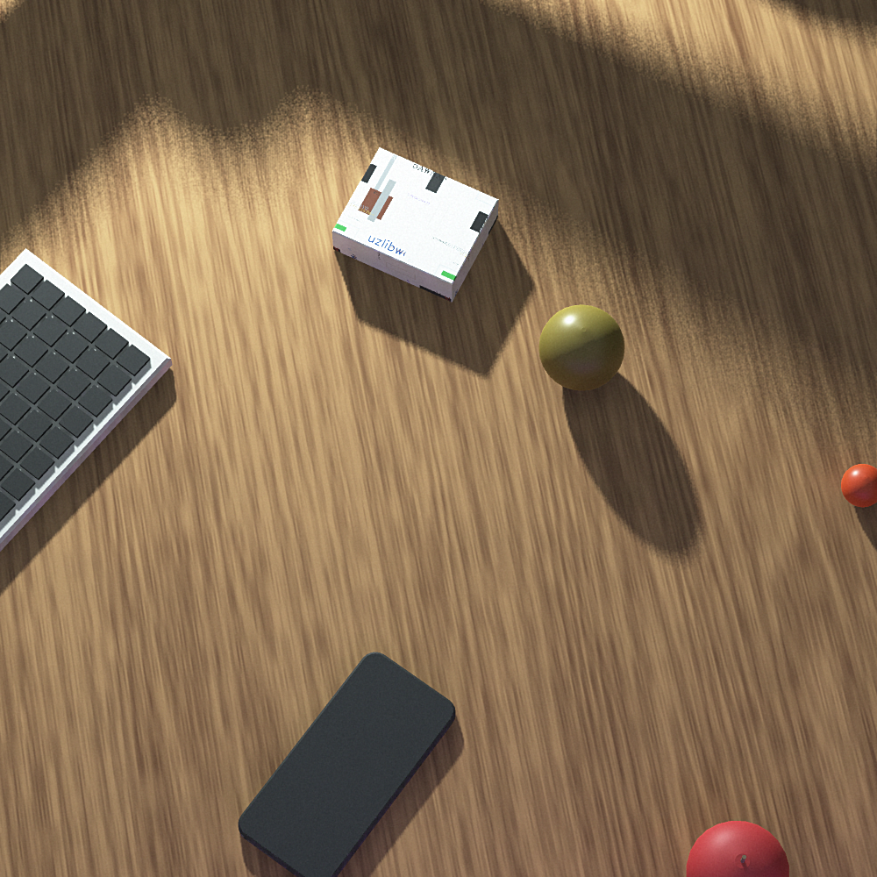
Seen from the camera, the phone @ [346, 768] lies at a depth of 6 ft.
The camera's distance to the ball @ [581, 347] comes out to 6 ft.
The box @ [415, 224] sits 6 ft from the camera.
From where the picture was taken, pixel [825, 439] is about 6 ft away.
Pixel [331, 801] is at a depth of 6 ft.
The box @ [415, 224] and pixel [825, 439] are 1 ft apart.
